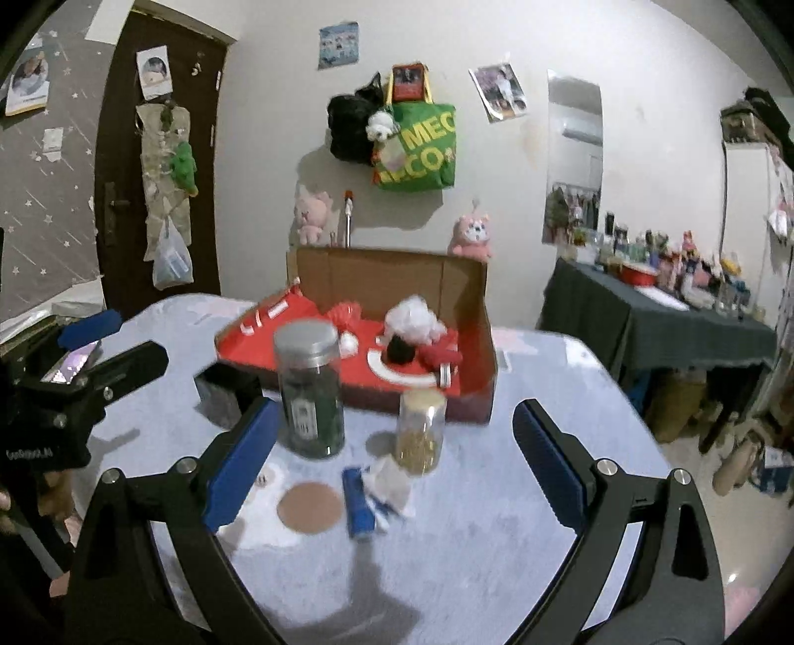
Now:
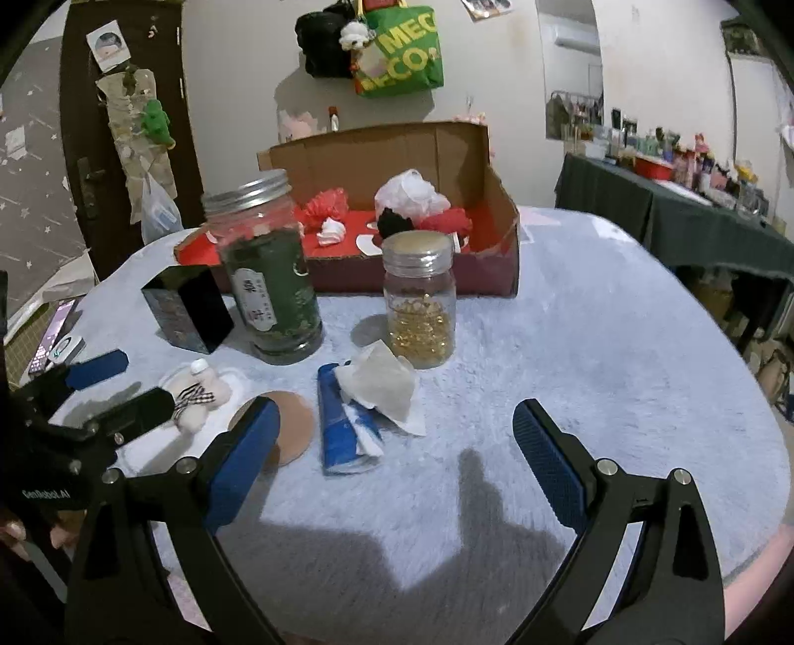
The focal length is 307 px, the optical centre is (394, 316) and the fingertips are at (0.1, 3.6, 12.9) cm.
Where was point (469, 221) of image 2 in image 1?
[460, 355]
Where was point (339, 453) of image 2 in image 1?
[363, 527]
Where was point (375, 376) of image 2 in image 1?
[386, 481]
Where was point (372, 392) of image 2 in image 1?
[385, 491]
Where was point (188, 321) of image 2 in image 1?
[237, 413]
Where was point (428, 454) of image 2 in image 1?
[416, 530]
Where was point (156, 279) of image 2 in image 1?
[209, 372]
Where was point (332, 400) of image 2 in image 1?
[357, 494]
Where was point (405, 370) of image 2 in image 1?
[406, 478]
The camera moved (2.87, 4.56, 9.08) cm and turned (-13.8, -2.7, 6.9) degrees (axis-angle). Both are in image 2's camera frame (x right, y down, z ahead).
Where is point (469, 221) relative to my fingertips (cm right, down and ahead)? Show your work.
In image 1: (460, 355)
Lens distortion: too large to triangulate
Depth ~ 31.4 cm
Right of the camera ~ 8.1 cm
Down from the camera ~ -10.4 cm
From the fingertips = (right, down, depth) - fingertips = (8.1, -10.4, 31.4) - (0.1, 3.6, 12.9) = (8.0, -14.0, 18.5) cm
Would the fingertips close on that exact spot? no
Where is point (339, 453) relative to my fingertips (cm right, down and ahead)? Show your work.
In image 1: (363, 527)
Lens distortion: significant, but it mostly cancels in the depth
Corrected for the turn = (363, 527) rotated by (13.8, 2.7, -6.9) degrees = (399, 433)
Disparity in x = 399 - 339 = 60 px
Pixels from centre = 399 - 394 = 5 px
Depth = (focal length * move right - pixels from centre * move ahead) / disparity = (307 * 2.87 - 5 * 9.08) / 60 = (881.09 - 45.4) / 60 = 835.69 / 60 = 13.9 cm
Right of the camera ~ -2.7 cm
Down from the camera ~ 6.7 cm
From the fingertips = (right, down, depth) - fingertips = (-2.7, 6.7, 13.9) - (0.1, 3.6, 12.9) = (-2.8, 3.1, 1.0) cm
Would the fingertips close on that exact spot? no
